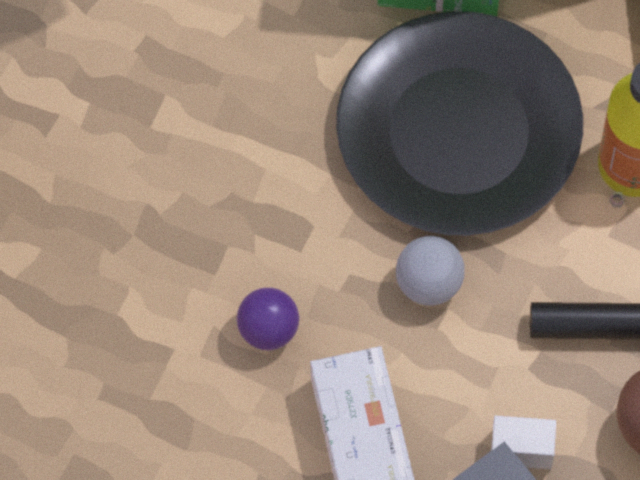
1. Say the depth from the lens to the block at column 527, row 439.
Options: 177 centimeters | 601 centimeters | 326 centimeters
177 centimeters
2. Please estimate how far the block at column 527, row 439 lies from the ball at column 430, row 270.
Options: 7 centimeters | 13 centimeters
13 centimeters
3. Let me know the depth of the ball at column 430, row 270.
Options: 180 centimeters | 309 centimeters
180 centimeters
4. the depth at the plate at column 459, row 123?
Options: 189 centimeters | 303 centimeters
189 centimeters
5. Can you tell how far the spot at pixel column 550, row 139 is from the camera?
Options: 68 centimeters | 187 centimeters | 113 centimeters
187 centimeters
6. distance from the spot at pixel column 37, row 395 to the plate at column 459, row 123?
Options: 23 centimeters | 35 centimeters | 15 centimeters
35 centimeters
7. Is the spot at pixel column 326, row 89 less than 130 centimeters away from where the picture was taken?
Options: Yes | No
No
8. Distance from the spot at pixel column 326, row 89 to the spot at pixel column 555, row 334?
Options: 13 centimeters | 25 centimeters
25 centimeters
